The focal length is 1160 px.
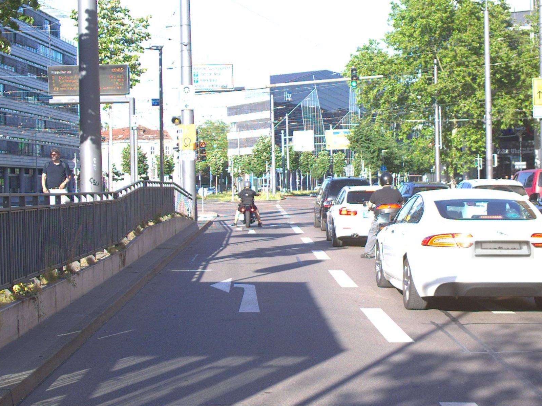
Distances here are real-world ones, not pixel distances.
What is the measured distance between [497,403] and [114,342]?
426 cm

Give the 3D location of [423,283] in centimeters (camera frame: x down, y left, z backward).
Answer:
(92, -178, -1351)

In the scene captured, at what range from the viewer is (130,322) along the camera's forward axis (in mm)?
12733

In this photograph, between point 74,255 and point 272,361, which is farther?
point 74,255

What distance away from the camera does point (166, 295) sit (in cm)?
1588

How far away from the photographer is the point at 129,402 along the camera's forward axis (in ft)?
26.5

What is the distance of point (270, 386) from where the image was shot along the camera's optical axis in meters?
8.87

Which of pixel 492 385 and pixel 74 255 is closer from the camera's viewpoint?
pixel 492 385

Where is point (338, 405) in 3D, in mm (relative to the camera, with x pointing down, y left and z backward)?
(1409, -469, -8123)

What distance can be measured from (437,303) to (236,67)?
3582 cm

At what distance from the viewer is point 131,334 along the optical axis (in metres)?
11.7

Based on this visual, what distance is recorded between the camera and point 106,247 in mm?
16694

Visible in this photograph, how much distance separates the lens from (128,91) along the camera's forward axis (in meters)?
23.9

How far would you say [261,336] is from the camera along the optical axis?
11.5 m

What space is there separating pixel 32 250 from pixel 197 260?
453 inches

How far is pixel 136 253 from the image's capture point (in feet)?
63.3

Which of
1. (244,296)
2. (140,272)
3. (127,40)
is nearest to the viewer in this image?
(244,296)

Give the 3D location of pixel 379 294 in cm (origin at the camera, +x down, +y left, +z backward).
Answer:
(126, -151, -1608)

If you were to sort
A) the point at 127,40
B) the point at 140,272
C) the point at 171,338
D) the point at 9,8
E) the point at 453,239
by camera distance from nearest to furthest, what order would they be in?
the point at 171,338 < the point at 453,239 < the point at 9,8 < the point at 140,272 < the point at 127,40

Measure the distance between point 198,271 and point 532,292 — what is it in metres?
8.32

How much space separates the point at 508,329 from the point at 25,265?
5.11 meters

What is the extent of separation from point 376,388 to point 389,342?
8.08 feet
